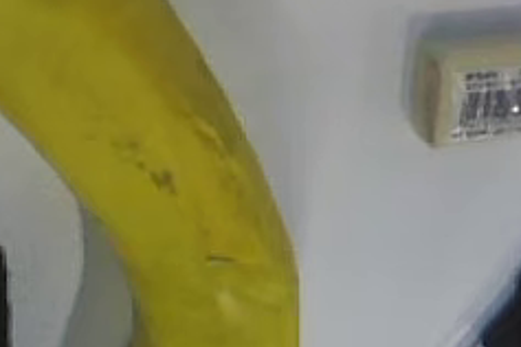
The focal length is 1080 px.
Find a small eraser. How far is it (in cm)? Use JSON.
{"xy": [478, 86], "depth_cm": 22.5}
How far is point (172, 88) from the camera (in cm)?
17.4
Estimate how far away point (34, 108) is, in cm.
16.9
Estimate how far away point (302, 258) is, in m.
0.24
